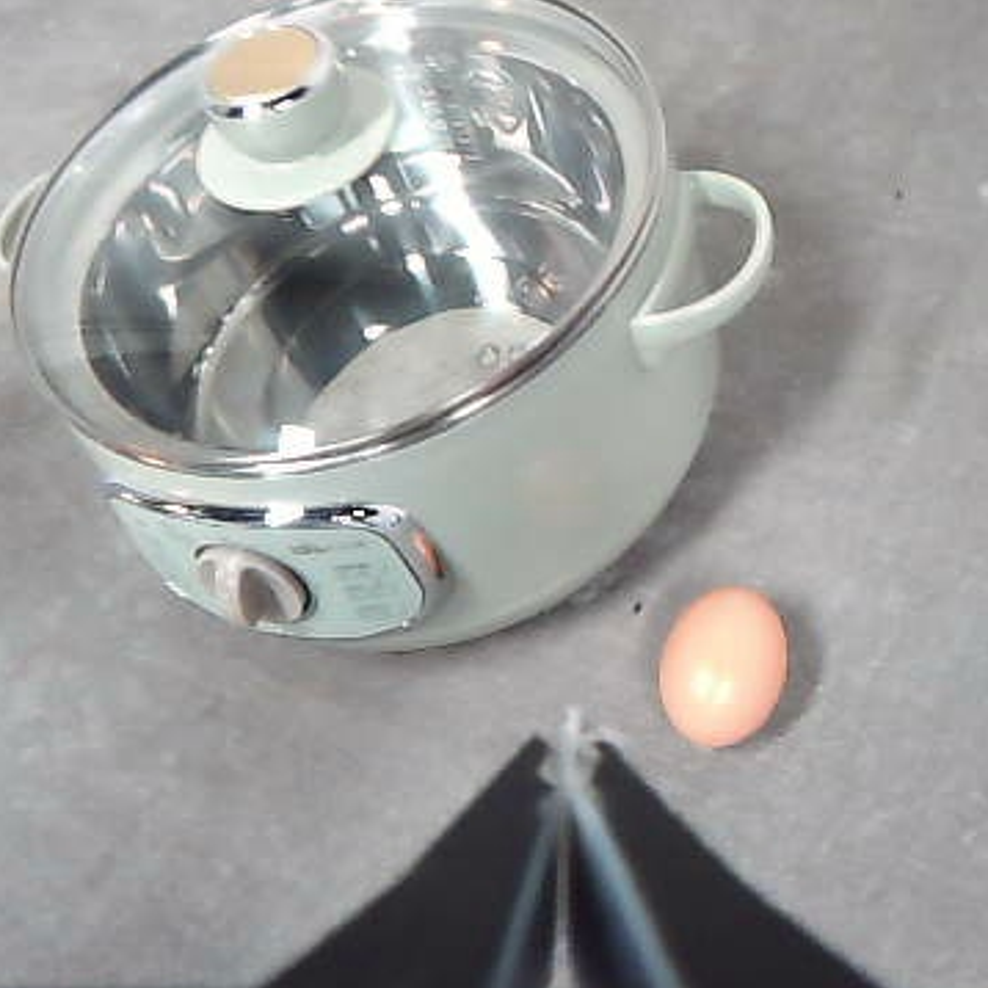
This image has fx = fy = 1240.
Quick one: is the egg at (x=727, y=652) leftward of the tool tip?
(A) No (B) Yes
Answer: A
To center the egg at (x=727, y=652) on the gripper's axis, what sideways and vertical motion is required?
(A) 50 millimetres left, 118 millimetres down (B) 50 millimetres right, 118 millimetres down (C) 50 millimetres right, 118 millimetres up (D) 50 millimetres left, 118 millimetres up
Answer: B
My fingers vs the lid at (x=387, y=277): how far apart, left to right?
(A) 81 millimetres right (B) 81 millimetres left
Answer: B
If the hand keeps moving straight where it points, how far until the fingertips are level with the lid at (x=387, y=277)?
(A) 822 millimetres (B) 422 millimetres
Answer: B
